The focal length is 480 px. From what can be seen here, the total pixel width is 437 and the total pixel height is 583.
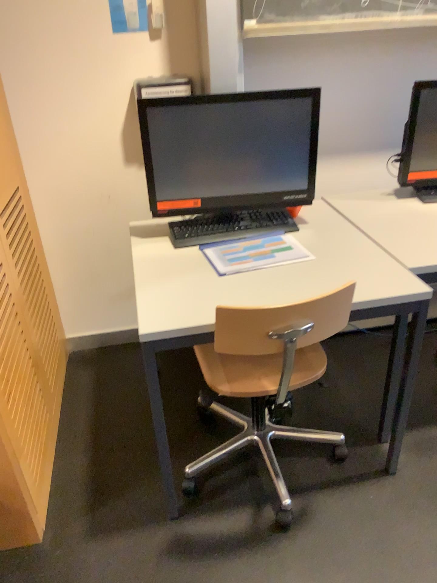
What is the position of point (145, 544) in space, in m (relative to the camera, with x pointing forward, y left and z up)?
(1.48, 0.22, -0.79)

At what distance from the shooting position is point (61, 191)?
6.74 feet

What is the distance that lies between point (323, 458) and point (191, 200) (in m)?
1.03

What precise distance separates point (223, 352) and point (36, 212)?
1.23m

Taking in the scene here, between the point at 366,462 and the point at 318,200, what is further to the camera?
the point at 318,200

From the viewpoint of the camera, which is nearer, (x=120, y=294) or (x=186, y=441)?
(x=186, y=441)

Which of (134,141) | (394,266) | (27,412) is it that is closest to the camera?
(394,266)

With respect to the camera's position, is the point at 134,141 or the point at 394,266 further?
the point at 134,141

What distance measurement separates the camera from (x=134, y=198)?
213 centimetres

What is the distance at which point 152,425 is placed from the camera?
4.51ft

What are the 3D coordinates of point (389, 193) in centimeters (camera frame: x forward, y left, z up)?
(219, -78, 41)

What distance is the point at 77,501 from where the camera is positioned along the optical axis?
5.38ft

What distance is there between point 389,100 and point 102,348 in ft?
5.77

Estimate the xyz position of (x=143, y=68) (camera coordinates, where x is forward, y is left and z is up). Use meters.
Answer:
(1.88, 0.29, 0.84)

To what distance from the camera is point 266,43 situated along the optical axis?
1.92 meters

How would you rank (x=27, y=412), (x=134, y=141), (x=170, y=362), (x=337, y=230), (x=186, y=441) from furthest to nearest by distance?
(x=170, y=362)
(x=134, y=141)
(x=186, y=441)
(x=337, y=230)
(x=27, y=412)

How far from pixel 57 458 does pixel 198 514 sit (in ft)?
1.92

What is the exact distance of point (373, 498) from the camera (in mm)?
1588

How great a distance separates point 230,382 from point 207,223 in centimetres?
60

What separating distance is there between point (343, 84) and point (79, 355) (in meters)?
1.74

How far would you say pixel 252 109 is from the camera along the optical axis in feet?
5.12

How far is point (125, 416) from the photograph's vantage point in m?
1.97

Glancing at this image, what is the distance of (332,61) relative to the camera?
1.99 metres
